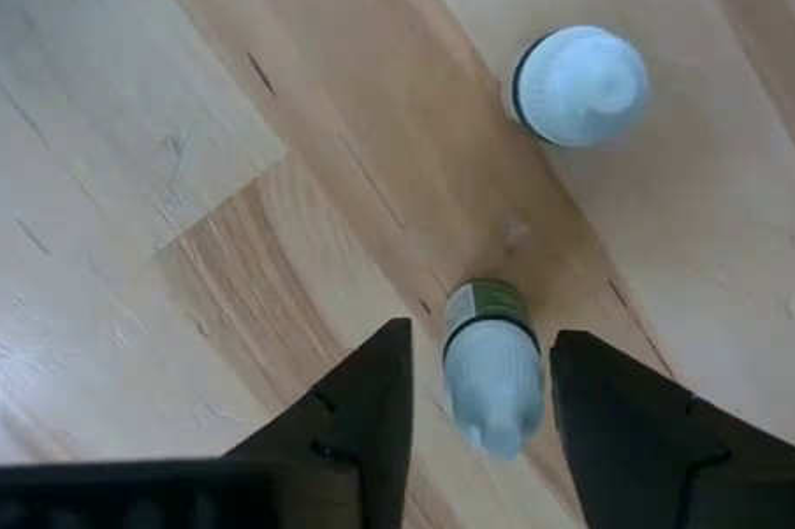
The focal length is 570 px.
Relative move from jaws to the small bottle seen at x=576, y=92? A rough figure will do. 0 inches to the right; 2 inches up; 1 inch back.
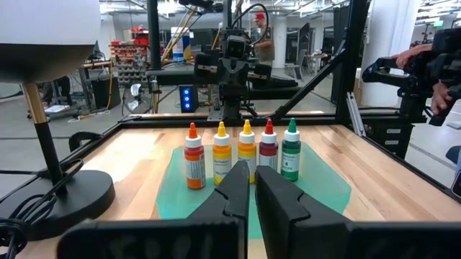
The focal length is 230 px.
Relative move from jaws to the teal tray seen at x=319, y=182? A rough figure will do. 6 inches to the right; 7 inches down; 10 inches forward.
